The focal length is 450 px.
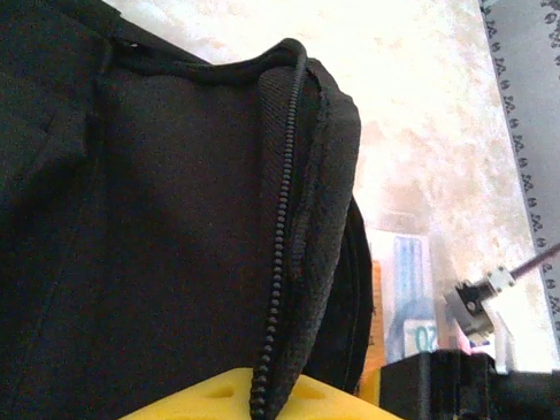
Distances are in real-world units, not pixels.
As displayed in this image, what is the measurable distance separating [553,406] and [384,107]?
12.10 inches

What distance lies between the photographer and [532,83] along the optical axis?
0.662 metres

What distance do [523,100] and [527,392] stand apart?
1.673 ft

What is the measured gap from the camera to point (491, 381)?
0.303 m

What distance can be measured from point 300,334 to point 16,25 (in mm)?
255

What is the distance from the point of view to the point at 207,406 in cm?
7.3

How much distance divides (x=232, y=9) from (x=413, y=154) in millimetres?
234

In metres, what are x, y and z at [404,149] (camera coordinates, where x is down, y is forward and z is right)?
(-0.063, 0.482, 0.129)

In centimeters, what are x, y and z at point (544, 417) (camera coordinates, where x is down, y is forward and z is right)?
(12.7, 27.7, 16.2)

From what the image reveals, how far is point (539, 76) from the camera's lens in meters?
0.654

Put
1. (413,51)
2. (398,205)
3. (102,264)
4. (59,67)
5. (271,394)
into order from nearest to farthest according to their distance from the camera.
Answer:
(271,394) < (102,264) < (59,67) < (398,205) < (413,51)

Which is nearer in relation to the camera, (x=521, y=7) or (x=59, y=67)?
(x=59, y=67)

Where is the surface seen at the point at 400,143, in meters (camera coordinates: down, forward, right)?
(-0.069, 0.480, 0.125)

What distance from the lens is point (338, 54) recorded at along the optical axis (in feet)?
1.492

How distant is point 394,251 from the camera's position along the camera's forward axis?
1.454 ft

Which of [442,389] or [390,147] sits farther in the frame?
[390,147]

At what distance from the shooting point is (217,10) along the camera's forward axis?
0.384 m

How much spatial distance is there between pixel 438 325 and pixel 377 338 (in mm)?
90

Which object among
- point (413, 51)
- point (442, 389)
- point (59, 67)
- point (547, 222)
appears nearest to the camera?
point (59, 67)

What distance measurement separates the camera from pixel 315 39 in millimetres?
441

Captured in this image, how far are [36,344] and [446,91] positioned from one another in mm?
503

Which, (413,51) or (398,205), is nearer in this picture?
(398,205)

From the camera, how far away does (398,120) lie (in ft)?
1.594
